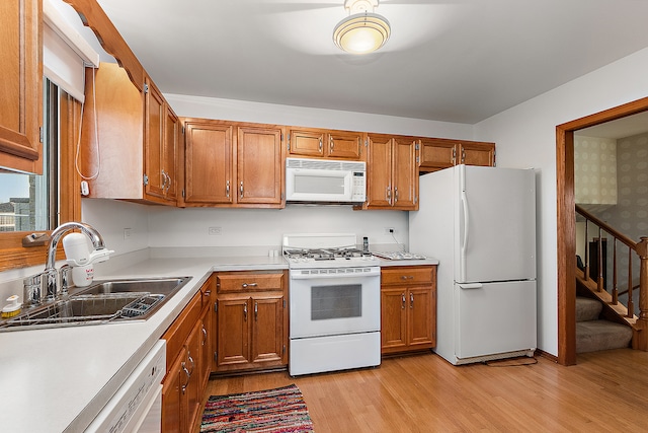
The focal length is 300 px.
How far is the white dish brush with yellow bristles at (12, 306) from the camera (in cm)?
116.7
